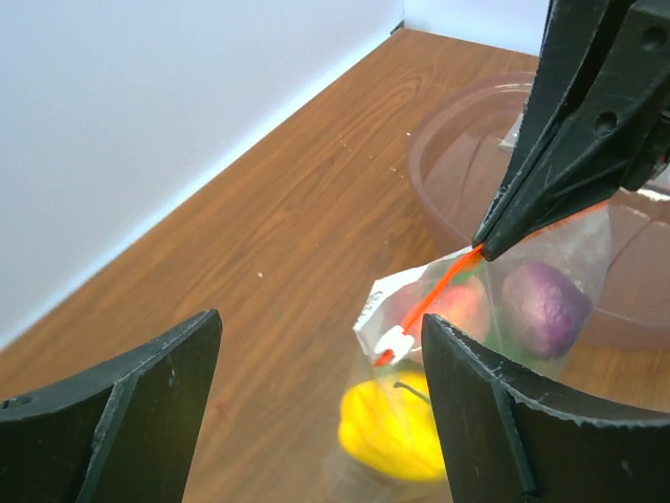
Operator: A tight bounding box around the purple onion at pixel 545,309 must grow to also include the white slider at pixel 394,341. Which side edge has to be pushed outward, the left or right one? Answer in JSON.
Robot: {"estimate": "left"}
Operator: Which side edge of the image does the white slider at pixel 394,341 manage to be nearer to than the purple onion at pixel 545,309, right or left? Answer in JSON.
Robot: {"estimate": "left"}
